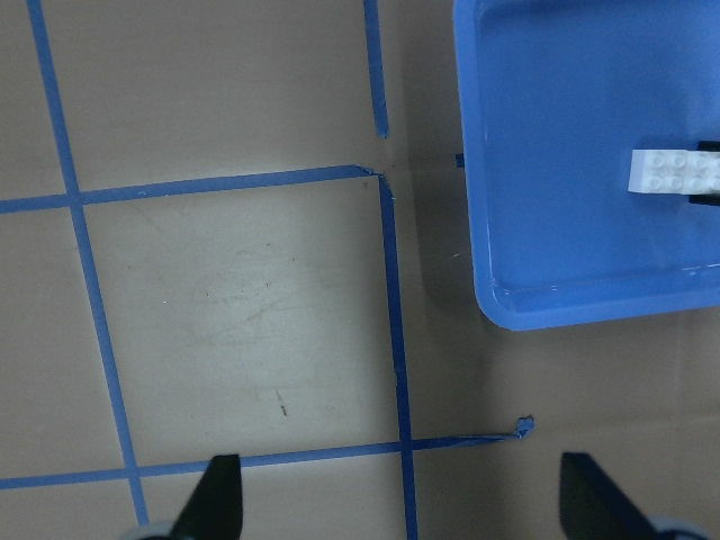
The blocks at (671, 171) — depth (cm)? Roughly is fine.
~39 cm
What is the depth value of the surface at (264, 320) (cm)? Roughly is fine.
~43 cm
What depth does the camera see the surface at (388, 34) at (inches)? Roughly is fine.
~15 in
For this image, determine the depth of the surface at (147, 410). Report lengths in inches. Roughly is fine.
~17 in
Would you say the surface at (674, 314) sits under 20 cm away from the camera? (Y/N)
N
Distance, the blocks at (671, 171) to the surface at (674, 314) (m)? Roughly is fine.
~0.12 m
